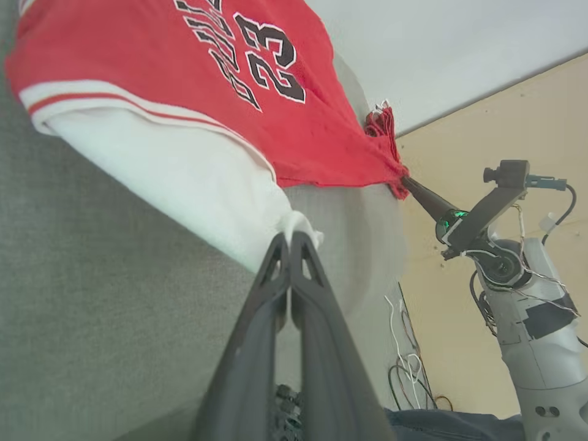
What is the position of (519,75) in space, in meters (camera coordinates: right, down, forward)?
(0.811, -0.524, 1.065)

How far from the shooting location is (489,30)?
0.892 m

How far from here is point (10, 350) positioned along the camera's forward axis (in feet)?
0.417

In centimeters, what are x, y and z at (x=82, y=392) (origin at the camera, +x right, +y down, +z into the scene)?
(-11.2, 9.1, 14.4)

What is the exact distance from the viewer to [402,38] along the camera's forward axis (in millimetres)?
836

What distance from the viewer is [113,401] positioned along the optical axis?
0.155 metres

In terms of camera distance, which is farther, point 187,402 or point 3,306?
point 187,402

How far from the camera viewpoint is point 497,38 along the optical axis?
0.933 m

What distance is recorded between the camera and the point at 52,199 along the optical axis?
0.157m

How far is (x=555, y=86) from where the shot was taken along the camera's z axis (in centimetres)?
99.9

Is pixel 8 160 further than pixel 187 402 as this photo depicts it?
No

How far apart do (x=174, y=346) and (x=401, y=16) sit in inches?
35.51

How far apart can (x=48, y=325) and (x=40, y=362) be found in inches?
0.71

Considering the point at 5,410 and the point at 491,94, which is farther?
the point at 491,94

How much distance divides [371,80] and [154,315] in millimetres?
990

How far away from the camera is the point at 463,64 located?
101.4cm

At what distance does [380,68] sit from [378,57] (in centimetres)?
5.2

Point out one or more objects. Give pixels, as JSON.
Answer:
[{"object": "white sleeve", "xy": [182, 177]}]
